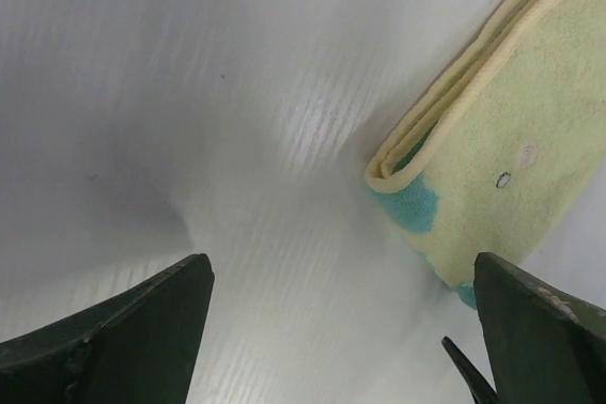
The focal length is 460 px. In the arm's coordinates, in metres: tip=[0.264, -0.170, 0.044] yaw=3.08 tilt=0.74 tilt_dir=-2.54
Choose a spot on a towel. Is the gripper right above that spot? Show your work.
Towel: at (488, 156)
Spot straight below the gripper: (284, 219)
Offset right in the picture: about 0.102 m
Offset up in the picture: about 0.007 m
Picture right, in the arm's axes = (cos(yaw), sin(yaw)) = (cos(3.08), sin(3.08)) = (-0.998, 0.062)
Picture up, in the arm's axes = (-sin(yaw), cos(yaw)) = (-0.062, -0.998)
Move = offset right * picture right + offset up * picture up = 0.102 * (-0.998, 0.062) + 0.007 * (-0.062, -0.998) = (-0.102, -0.001) m
New position = tip + move = (0.264, -0.170) + (-0.102, -0.001) = (0.162, -0.171) m
Distance to move = sqrt((-0.102)^2 + (-0.001)^2) = 0.102 m
Lined up (within 0.02 m)? 0.102 >= 0.02, so no
